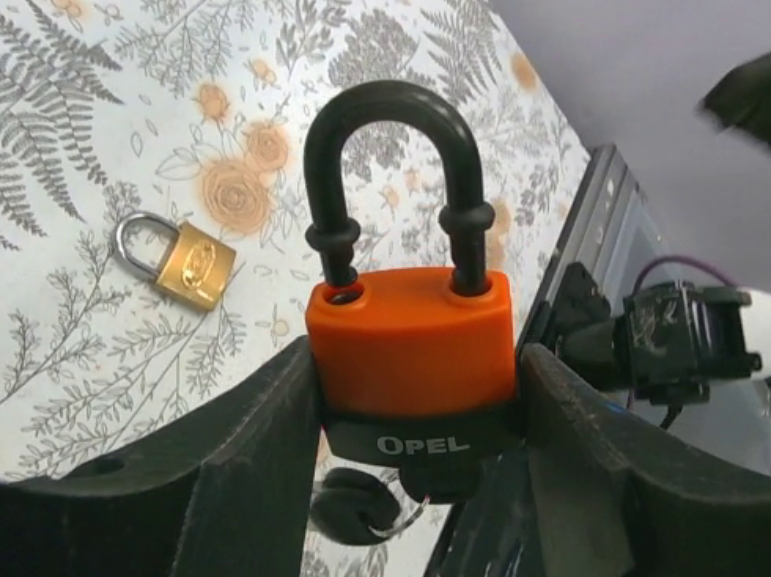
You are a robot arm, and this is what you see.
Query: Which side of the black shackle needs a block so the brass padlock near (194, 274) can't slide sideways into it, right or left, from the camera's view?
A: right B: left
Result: B
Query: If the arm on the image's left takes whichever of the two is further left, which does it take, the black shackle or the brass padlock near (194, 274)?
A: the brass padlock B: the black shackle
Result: A
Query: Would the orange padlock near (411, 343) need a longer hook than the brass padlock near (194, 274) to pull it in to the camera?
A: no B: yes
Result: A
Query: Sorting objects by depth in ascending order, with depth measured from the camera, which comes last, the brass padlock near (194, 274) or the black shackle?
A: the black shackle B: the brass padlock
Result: B
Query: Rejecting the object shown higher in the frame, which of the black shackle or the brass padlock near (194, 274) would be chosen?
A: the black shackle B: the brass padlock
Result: B
